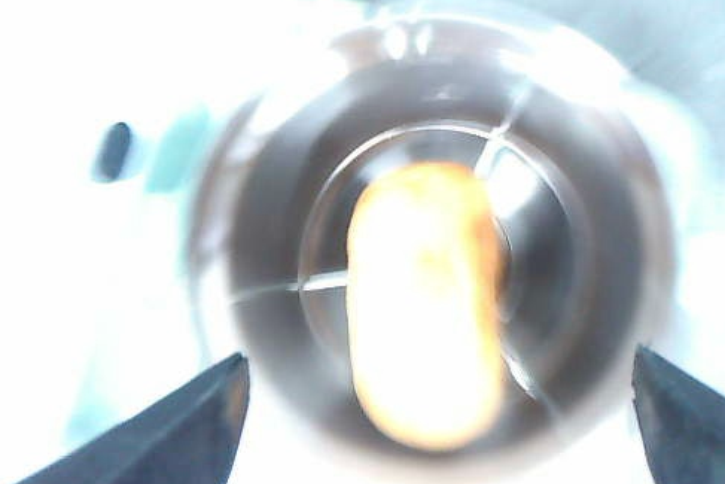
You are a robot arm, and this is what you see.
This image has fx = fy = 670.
end effector lateral offset to the orange-brown potato:
7 mm to the left.
fingertip approach offset of the steamer:
111 mm.
lens-to-orange-brown potato distance:
215 mm.
the steamer lateral displacement from the jaws:
68 mm to the left.
